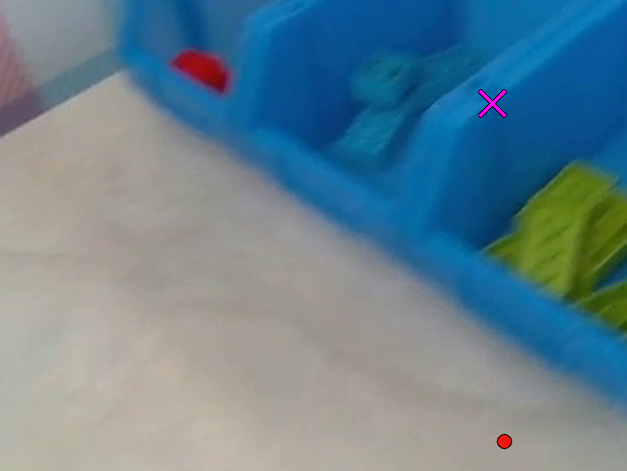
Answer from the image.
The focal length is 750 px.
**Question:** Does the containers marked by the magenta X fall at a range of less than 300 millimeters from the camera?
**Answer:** no

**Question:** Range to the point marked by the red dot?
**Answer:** approx. 383 millimeters

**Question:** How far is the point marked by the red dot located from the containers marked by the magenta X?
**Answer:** approx. 176 millimeters

